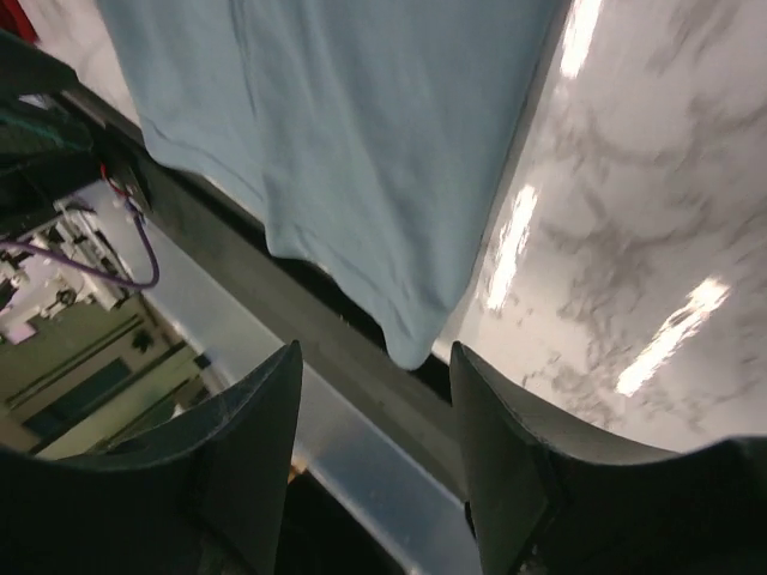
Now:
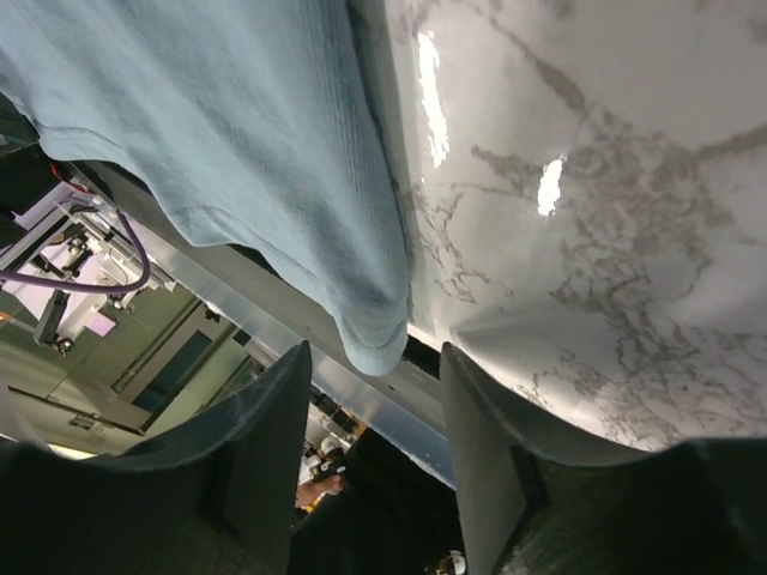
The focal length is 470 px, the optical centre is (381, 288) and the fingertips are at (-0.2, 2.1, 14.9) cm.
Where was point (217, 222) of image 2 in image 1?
[301, 238]
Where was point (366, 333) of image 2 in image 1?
[417, 330]
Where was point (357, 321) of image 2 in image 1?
[414, 319]
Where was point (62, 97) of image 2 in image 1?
[199, 120]
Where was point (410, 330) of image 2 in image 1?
[434, 345]
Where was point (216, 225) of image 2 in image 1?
[298, 241]
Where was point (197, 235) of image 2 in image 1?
[278, 247]
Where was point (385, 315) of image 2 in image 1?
[437, 318]
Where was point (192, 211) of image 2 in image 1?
[285, 227]
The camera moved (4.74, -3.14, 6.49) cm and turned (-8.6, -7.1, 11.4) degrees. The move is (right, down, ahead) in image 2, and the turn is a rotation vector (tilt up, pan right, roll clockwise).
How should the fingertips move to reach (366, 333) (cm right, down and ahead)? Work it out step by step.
Same point in image 1: (417, 330)
Lens distortion: small
Corrected for the turn = (417, 330) rotated by (8.6, 7.1, -11.4) degrees = (477, 246)
Parallax in x = 477 - 366 = 111 px
Pixels from centre = 477 - 381 = 96 px
Depth = (focal length * move right - pixels from centre * move ahead) / parallax = (470 * 4.74 - 96 * 6.49) / 111 = (2227.8 - 623.04) / 111 = 1604.76 / 111 = 14.5 cm
Right of the camera = (x - centre x) * depth / focal length = (366 - 381) * 14.5 / 470 = -0.5 cm
Down from the camera = (y - centre y) * depth / focal length = (333 - 288) * 14.5 / 470 = 1.4 cm
Offset = (right, down, depth) - fingertips = (-0.5, 1.4, 14.5) - (-0.2, 2.1, 14.9) = (-0.3, -0.7, -0.4) cm
Between the fingers? yes
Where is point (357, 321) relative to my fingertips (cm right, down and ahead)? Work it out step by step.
Same point in image 1: (414, 319)
Lens distortion: small
Corrected for the turn = (414, 319) rotated by (8.6, 7.1, -11.4) degrees = (472, 235)
Parallax in x = 472 - 357 = 115 px
Pixels from centre = 472 - 381 = 91 px
Depth = (focal length * move right - pixels from centre * move ahead) / parallax = (470 * 4.74 - 91 * 6.49) / 115 = (2227.8 - 590.59) / 115 = 1637.21 / 115 = 14.2 cm
Right of the camera = (x - centre x) * depth / focal length = (357 - 381) * 14.2 / 470 = -0.7 cm
Down from the camera = (y - centre y) * depth / focal length = (321 - 288) * 14.2 / 470 = 1.0 cm
Offset = (right, down, depth) - fingertips = (-0.7, 1.0, 14.2) - (-0.2, 2.1, 14.9) = (-0.5, -1.1, -0.7) cm
Between the fingers? maybe
